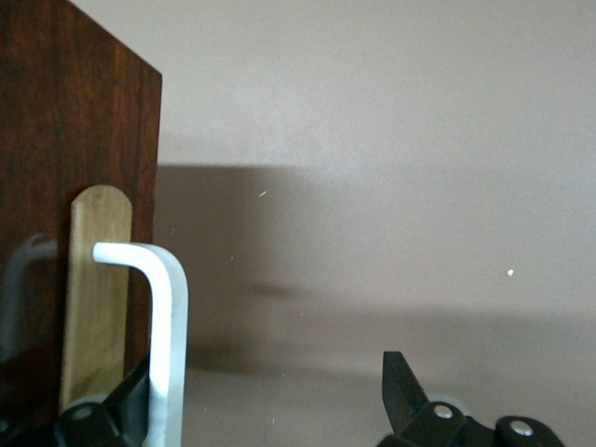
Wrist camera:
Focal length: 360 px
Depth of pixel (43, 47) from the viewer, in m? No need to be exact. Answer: 0.12 meters
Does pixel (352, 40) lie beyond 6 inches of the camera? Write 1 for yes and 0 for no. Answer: 1
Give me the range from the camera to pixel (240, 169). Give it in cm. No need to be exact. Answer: 29 centimeters
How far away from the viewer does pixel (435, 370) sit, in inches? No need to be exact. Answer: 10 inches
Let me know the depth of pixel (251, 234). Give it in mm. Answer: 286 millimeters
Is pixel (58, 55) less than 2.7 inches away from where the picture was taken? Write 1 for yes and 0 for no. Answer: 0
